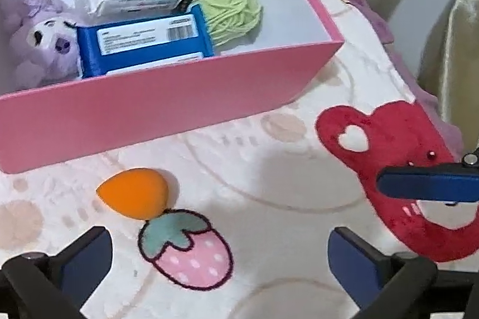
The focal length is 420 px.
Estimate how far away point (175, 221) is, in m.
0.323
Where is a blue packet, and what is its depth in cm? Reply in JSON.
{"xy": [145, 43], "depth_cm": 34.8}
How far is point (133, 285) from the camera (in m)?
0.287
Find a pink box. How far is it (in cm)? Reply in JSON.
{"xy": [155, 110], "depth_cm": 30.1}
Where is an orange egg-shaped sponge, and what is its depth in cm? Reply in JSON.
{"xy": [133, 194], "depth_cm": 29.9}
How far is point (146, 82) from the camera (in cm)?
26.0
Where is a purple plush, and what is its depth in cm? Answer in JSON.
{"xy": [42, 38], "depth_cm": 31.3}
